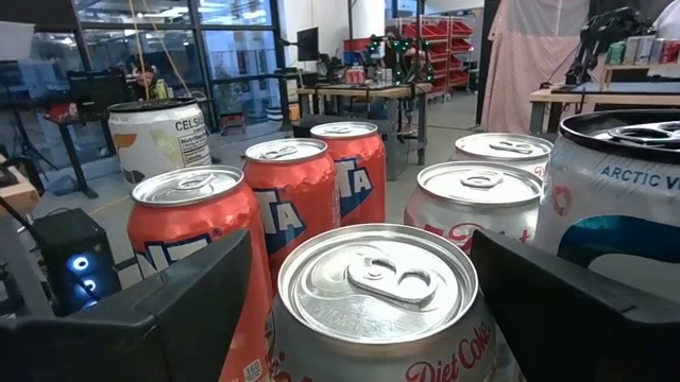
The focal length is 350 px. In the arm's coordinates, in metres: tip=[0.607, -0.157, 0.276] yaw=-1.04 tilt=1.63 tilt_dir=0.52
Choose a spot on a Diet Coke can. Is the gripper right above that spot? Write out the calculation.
Diet Coke can: pixel (378, 287)
Going straight down, the gripper lands at: (371, 256)
Error right in the image ≈ 0.000 m
Error up in the image ≈ -0.015 m
Image right, in the arm's axes = (cos(yaw), sin(yaw)) = (cos(-1.04), sin(-1.04)) = (0.506, -0.862)
Image up, in the arm's axes = (-sin(yaw), cos(yaw)) = (0.862, 0.506)
Move = error right × image right + error up × image up = 0.000 × (0.506, -0.862) + (-0.015) × (0.862, 0.506) = (-0.013, -0.008) m
New position = tip + move = (0.607, -0.157) + (-0.013, -0.008) = (0.594, -0.165) m
Distance to move = √((-0.013)² + (-0.008)²) = 0.015 m
Lined up (within 0.02 m)? 0.015 < 0.02, so yes
